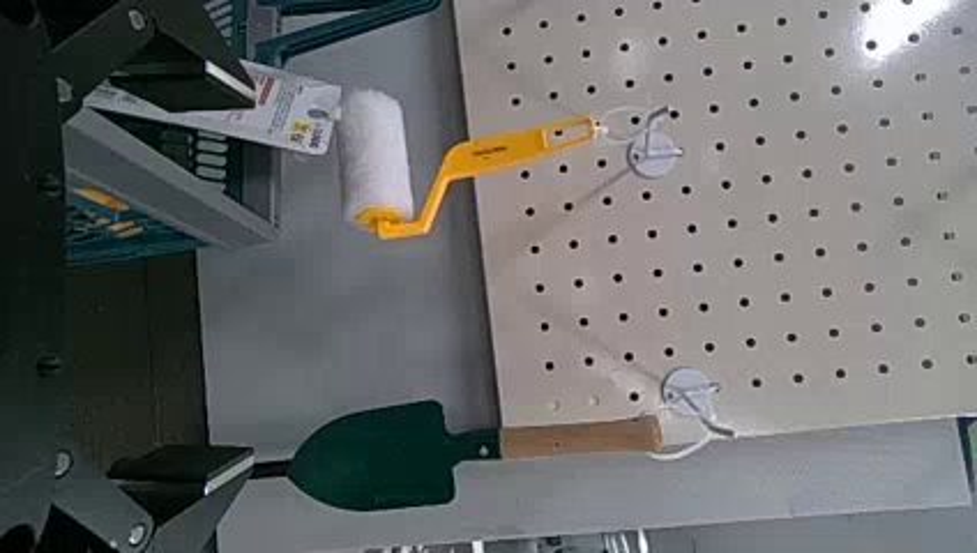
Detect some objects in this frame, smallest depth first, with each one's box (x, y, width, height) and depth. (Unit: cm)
- white product package: [85, 60, 256, 94], 29.5 cm
- white pegboard: [456, 0, 521, 435], 35.6 cm

